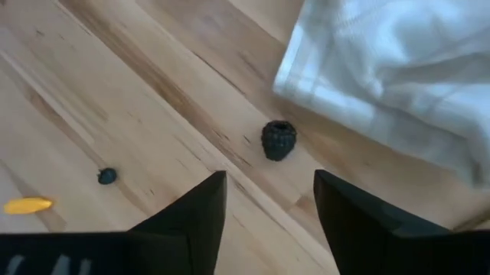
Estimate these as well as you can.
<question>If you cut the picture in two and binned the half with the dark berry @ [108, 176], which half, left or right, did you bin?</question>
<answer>left</answer>
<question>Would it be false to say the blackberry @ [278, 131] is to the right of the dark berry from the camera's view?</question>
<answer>no</answer>
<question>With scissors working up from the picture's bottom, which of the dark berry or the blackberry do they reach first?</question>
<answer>the dark berry</answer>
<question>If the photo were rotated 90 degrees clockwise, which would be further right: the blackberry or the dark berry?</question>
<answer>the blackberry</answer>
